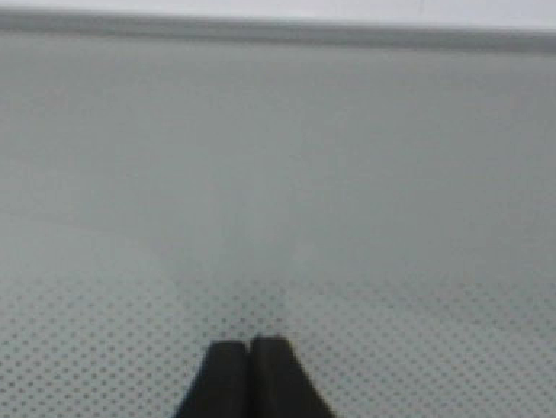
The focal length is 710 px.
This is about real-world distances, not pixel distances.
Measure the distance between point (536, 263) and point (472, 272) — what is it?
11 mm

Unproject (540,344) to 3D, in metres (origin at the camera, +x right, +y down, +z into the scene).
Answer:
(0.045, 0.023, 0.125)

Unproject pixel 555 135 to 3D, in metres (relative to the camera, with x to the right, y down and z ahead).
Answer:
(0.045, -0.012, 0.118)

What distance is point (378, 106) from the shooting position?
0.117 metres

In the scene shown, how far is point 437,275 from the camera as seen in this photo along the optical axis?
0.122m

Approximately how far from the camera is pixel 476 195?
12.0 centimetres

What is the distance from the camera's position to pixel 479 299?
123 mm

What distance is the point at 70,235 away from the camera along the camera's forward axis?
0.121 metres

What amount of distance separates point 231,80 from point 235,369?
0.046m

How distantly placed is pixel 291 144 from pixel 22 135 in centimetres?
4.4

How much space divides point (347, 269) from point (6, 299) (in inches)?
2.34

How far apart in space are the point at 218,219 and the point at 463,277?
0.043 metres

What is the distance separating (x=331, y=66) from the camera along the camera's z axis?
11.5cm

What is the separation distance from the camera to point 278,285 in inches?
4.83

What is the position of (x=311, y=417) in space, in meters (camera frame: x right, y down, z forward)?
(0.004, 0.026, 0.091)

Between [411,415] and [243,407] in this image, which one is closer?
[243,407]

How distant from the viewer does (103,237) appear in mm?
121

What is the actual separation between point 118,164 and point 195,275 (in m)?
0.023

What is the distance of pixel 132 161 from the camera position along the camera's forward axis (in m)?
0.118

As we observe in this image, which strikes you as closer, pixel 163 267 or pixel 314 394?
pixel 314 394
